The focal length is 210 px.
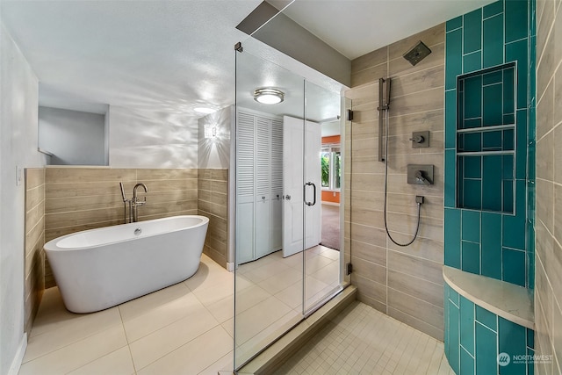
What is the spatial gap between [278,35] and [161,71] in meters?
1.29

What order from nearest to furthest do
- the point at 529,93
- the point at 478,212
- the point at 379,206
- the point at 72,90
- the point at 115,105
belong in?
the point at 529,93 → the point at 478,212 → the point at 379,206 → the point at 72,90 → the point at 115,105

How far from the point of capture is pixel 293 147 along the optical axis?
248 centimetres

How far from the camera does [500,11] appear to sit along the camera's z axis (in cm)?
143

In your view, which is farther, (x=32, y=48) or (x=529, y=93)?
(x=32, y=48)

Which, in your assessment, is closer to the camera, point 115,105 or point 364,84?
point 364,84

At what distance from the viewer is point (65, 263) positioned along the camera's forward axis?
1974mm

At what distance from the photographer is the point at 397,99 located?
1.92 m

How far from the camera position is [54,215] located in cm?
261

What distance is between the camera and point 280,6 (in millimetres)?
1458

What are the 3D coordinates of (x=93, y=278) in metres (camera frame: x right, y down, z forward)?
(-1.85, 0.90, 2.10)

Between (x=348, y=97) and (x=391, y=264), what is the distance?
1738 millimetres

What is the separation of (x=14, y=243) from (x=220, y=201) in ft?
6.50

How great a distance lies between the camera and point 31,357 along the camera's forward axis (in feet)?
5.27

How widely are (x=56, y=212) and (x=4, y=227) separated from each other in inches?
63.1

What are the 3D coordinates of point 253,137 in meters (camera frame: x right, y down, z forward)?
(-0.29, -0.53, 2.26)

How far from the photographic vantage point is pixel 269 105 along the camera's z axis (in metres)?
2.27

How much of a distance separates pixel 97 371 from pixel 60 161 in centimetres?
303

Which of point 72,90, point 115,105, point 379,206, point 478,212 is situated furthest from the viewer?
point 115,105

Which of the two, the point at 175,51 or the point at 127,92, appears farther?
the point at 127,92

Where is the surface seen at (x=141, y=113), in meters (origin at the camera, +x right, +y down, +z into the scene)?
(-2.13, -1.13, 3.26)

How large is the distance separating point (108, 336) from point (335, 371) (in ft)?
6.27

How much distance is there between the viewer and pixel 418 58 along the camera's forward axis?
1768 mm
